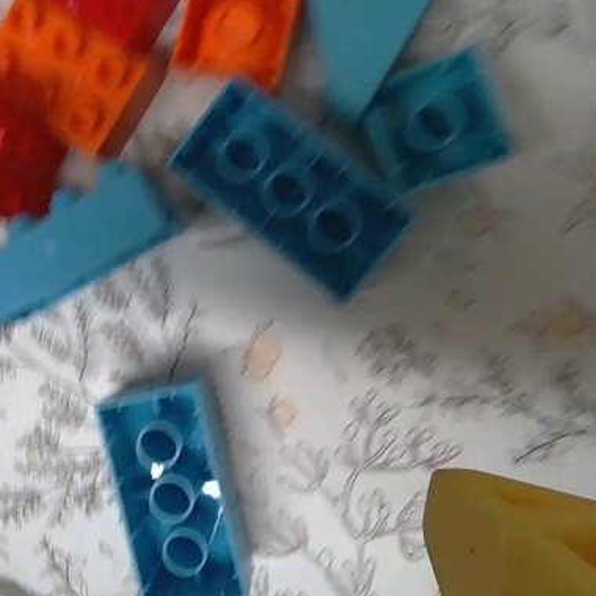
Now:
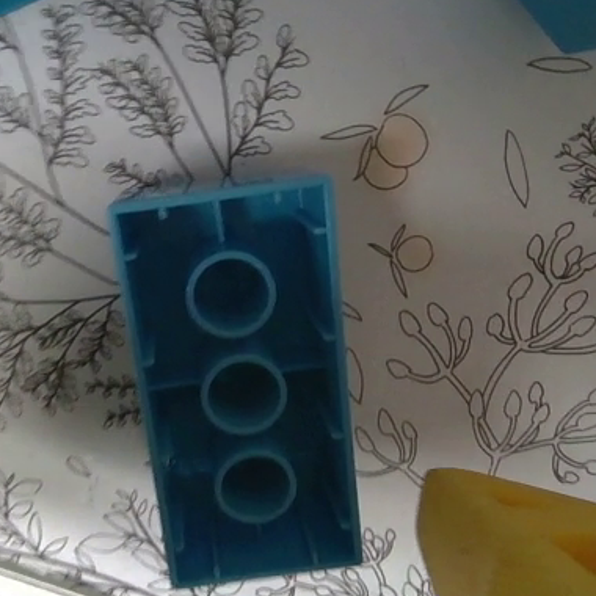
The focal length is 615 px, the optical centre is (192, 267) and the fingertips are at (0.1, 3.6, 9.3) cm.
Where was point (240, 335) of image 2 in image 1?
[164, 469]
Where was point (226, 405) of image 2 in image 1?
[165, 508]
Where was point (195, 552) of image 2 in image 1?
[160, 594]
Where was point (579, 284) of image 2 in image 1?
[388, 427]
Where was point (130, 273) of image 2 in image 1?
[109, 440]
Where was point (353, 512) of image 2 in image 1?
[239, 568]
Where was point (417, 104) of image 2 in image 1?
[269, 332]
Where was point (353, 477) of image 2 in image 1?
[247, 550]
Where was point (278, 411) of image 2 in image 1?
[189, 509]
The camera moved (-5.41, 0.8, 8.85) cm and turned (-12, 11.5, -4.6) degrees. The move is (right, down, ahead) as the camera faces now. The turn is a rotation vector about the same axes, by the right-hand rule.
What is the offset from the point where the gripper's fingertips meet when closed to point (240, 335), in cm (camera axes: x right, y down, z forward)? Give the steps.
In image 1: (164, 469)
Lens distortion: small
Corrected for the turn = (164, 469) rotated by (12, -11.5, 4.6) degrees = (30, 330)
Parallax in x = 30 − 240 = -210 px
Pixels from centre = 30 − 192 = -162 px
Depth = (focal length × move right − pixels from centre × move ahead) ÷ parallax = (615 × (-5.41) − (-162) × 8.85) ÷ (-210) = (-3327.15 − (-1433.7)) ÷ (-210) = -1893.45 ÷ (-210) = 9.0 cm
Right of the camera = (x − centre x) × depth ÷ focal length = (240 − 192) × 9.0 ÷ 615 = 0.7 cm
Down from the camera = (y − centre y) × depth ÷ focal length = (335 − 267) × 9.0 ÷ 615 = 1.0 cm
Offset = (right, down, depth) − fingertips = (0.7, 1.0, 9.0) − (0.1, 3.6, 9.3) = (0.6, -2.6, -0.3) cm
Between the fingers? no
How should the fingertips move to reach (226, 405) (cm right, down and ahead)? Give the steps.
In image 1: (165, 508)
Lens distortion: small
Corrected for the turn = (165, 508) rotated by (12, -11.5, 4.6) degrees = (29, 366)
Parallax in x = 29 − 226 = -197 px
Pixels from centre = 29 − 192 = -163 px
Depth = (focal length × move right − pixels from centre × move ahead) ÷ parallax = (615 × (-5.41) − (-163) × 8.85) ÷ (-197) = (-3327.15 − (-1442.55)) ÷ (-197) = -1884.6 ÷ (-197) = 9.6 cm
Right of the camera = (x − centre x) × depth ÷ focal length = (226 − 192) × 9.6 ÷ 615 = 0.5 cm
Down from the camera = (y − centre y) × depth ÷ focal length = (405 − 267) × 9.6 ÷ 615 = 2.2 cm
Offset = (right, down, depth) − fingertips = (0.5, 2.2, 9.6) − (0.1, 3.6, 9.3) = (0.4, -1.4, 0.3) cm
Between the fingers? maybe
